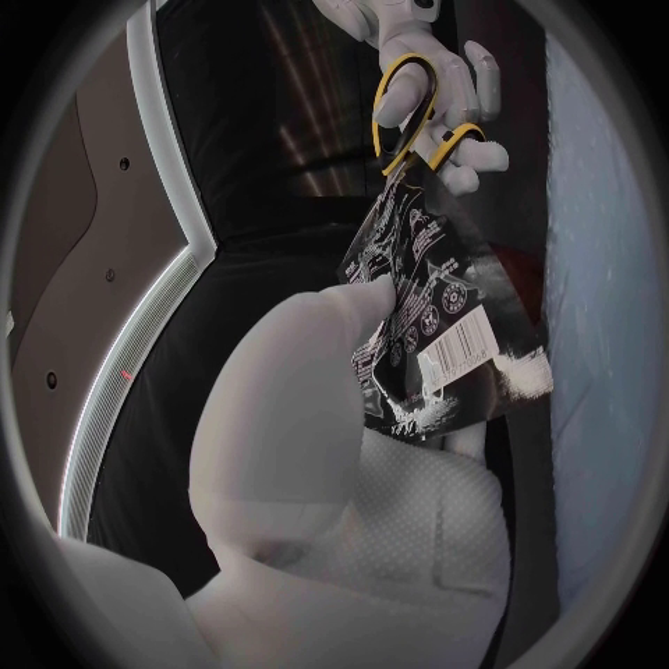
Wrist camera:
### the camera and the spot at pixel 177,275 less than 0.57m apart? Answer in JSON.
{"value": false}

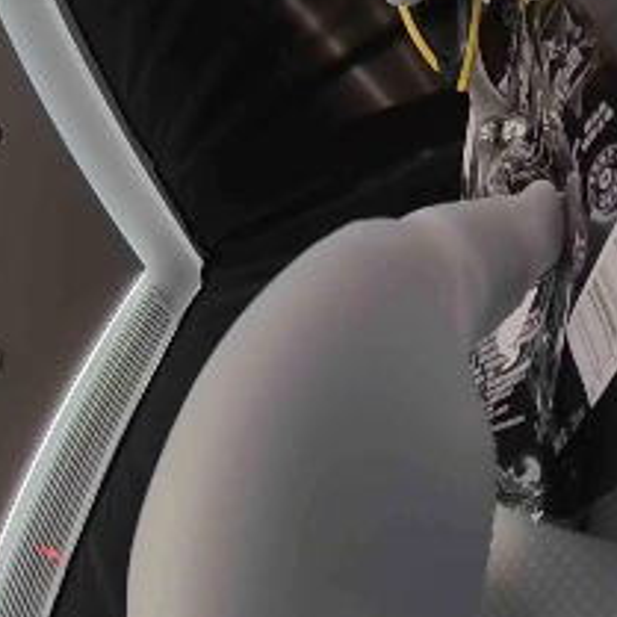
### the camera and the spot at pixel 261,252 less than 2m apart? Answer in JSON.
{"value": true}

